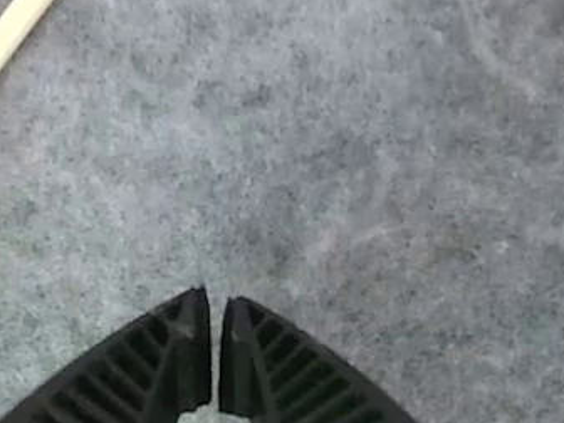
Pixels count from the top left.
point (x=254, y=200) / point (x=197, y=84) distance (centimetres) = 2.6
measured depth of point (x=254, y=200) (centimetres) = 15.3
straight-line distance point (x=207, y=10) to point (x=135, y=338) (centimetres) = 6.9
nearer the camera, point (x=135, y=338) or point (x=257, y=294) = point (x=135, y=338)
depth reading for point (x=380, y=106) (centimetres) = 15.4
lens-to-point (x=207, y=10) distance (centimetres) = 15.1
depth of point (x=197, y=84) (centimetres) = 15.2
